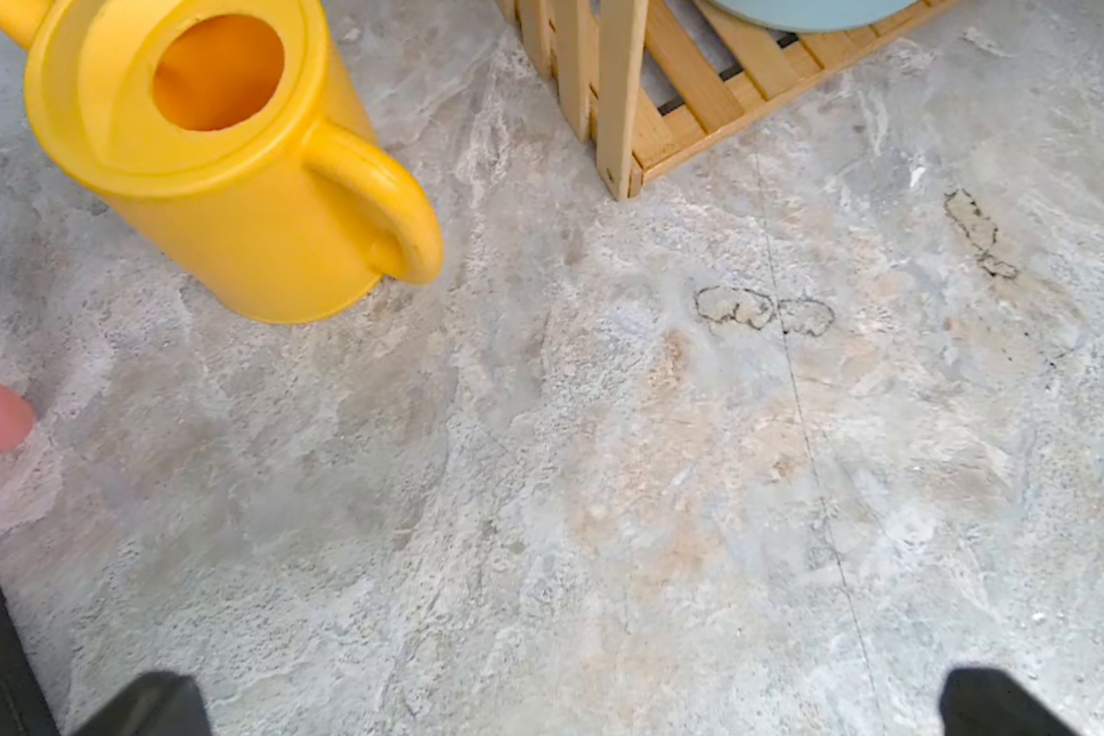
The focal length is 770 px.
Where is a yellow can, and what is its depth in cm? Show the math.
Position in the image: (221, 169)
Endpoints: (85, 186), (334, 51)
Span in pixels = √((334 − 85)² + (186 − 51)²) = 283 px
Actual span ≈ 8.1 cm
Depth = focal length × actual span / span in pixels = 770 × 8.1 / 283 = 22.0 cm
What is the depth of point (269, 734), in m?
0.279
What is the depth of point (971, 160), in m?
0.350
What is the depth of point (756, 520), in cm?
30.0
